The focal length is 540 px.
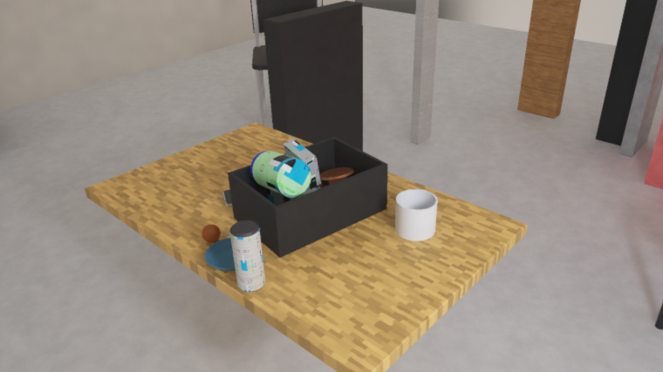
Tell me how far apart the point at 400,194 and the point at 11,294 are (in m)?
1.62

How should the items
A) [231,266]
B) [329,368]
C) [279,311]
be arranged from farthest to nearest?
[329,368] → [231,266] → [279,311]

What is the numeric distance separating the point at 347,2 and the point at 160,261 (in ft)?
4.68

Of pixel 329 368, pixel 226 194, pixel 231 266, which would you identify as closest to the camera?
pixel 231 266

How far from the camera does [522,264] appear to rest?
2.07 metres

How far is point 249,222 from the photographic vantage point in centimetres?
100.1

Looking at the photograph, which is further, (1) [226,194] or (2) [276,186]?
(1) [226,194]

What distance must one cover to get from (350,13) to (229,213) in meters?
1.48

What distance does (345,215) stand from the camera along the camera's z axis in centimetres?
119.9

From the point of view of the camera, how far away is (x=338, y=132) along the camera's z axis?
2665 millimetres

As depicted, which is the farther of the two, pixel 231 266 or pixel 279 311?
pixel 231 266

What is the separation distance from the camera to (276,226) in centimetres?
109.1

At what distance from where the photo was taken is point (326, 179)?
4.044 ft

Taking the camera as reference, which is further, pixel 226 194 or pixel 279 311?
pixel 226 194

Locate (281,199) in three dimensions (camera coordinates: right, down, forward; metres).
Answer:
(-0.113, 0.031, 1.215)

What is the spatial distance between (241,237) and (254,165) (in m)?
0.26

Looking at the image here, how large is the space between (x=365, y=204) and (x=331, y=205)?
0.326 feet

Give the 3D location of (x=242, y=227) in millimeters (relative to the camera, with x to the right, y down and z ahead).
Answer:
(-162, 76, 987)

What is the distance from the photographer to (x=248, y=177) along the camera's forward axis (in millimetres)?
1237

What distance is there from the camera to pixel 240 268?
3.302ft

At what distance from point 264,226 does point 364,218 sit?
0.24m

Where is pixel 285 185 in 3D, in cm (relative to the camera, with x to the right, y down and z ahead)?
(-9.4, -0.2, 111.1)

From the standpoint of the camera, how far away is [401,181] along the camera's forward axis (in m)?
1.39
